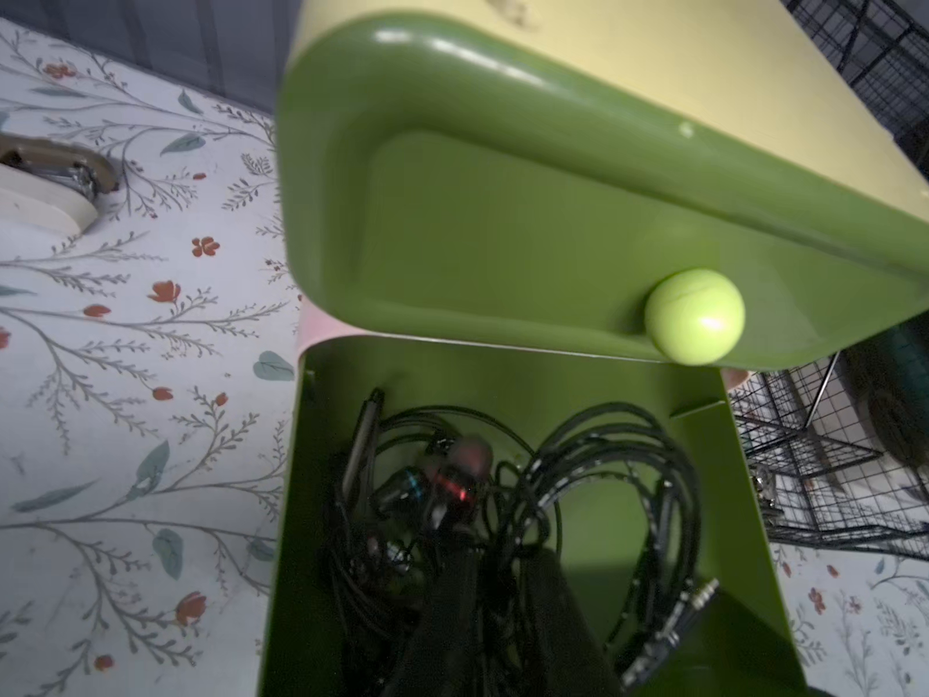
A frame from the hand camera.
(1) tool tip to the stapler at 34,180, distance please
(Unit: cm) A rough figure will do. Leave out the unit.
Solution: 32
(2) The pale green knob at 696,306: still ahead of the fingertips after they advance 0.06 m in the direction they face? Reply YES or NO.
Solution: NO
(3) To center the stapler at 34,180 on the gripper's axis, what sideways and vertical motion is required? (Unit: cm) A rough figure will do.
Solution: 26 to the left, then 7 up
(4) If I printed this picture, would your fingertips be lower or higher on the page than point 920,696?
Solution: higher
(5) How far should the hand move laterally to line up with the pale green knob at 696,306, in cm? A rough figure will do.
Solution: 5 to the right
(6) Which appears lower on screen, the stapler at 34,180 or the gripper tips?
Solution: the gripper tips
